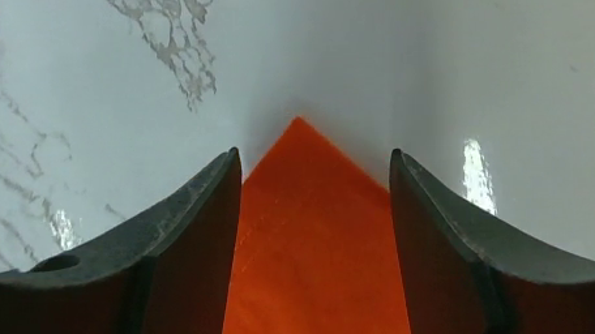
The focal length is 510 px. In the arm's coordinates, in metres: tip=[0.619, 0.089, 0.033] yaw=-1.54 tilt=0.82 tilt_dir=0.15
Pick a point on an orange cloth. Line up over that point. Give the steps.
Orange cloth: at (315, 325)
Where the gripper would land: (317, 160)
Offset right in the picture ~ -0.001 m
Offset up in the picture ~ -0.052 m
Picture right, in the arm's axes = (cos(yaw), sin(yaw)) = (cos(-1.54), sin(-1.54)) = (0.031, -1.000)
Picture up, in the arm's axes = (-sin(yaw), cos(yaw)) = (1.000, 0.031)
Move = offset right * picture right + offset up * picture up = -0.001 * (0.031, -1.000) + (-0.052) * (1.000, 0.031) = (-0.052, -0.001) m
Target = tip + move = (0.619, 0.089) + (-0.052, -0.001) = (0.567, 0.088) m
Distance to move = sqrt((-0.052)**2 + (-0.001)**2) = 0.052 m
Lined up before moving (within 0.02 m)? 0.052 >= 0.02, so no
